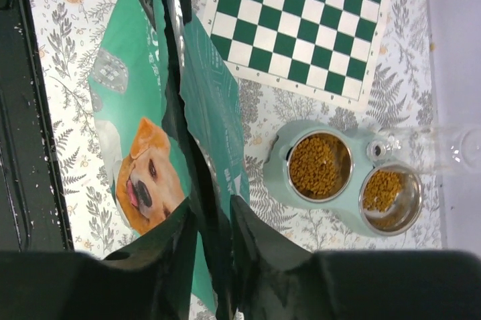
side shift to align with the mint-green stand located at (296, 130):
right: 0.14 meters
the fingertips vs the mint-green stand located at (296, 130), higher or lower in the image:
lower
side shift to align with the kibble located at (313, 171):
right: 0.17 meters
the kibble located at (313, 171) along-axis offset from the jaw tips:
0.23 meters
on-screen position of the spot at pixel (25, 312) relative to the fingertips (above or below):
below
